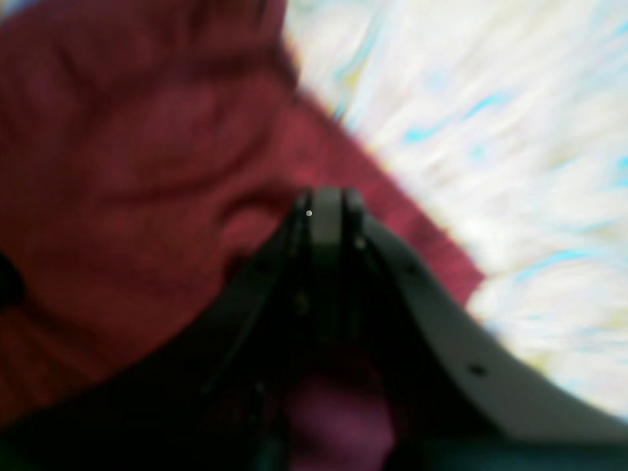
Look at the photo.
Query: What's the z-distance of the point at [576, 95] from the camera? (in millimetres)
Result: approximately 168 millimetres
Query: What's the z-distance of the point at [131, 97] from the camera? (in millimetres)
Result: approximately 162 millimetres
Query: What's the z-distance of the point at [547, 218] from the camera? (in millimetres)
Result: approximately 164 millimetres
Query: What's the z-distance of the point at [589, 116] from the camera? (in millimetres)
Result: approximately 168 millimetres
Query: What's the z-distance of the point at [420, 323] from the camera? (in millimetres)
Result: approximately 65 millimetres
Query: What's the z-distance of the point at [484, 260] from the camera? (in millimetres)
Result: approximately 162 millimetres
